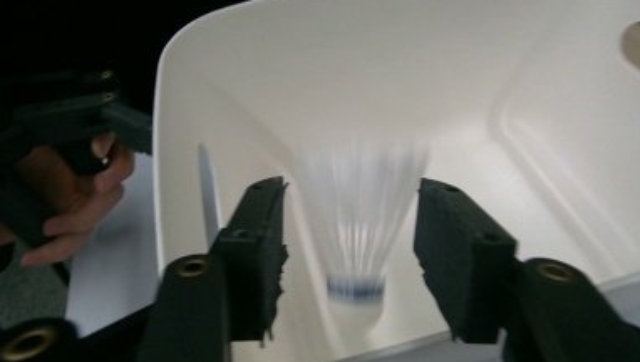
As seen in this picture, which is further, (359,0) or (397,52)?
(397,52)

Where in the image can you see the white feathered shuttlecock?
(359, 230)

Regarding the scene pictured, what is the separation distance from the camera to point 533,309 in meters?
0.058

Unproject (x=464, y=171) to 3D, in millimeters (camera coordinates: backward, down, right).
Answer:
(-286, -7, 113)

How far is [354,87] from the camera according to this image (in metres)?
0.250

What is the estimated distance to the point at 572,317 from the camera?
0.181 ft

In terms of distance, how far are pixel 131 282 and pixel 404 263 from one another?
198 millimetres

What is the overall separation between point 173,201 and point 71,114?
9.9 cm

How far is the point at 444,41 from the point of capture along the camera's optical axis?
0.793 feet

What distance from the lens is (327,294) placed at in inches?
9.54

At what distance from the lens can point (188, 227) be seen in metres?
0.133

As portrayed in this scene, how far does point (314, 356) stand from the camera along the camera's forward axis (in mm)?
223

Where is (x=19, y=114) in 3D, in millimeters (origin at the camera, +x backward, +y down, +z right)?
(-174, -32, -147)

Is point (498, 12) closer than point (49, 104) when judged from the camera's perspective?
No

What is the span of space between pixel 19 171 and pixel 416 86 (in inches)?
10.11

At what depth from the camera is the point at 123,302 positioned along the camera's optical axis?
258 millimetres

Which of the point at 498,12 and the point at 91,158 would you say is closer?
the point at 91,158

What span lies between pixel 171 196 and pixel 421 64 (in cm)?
19.4
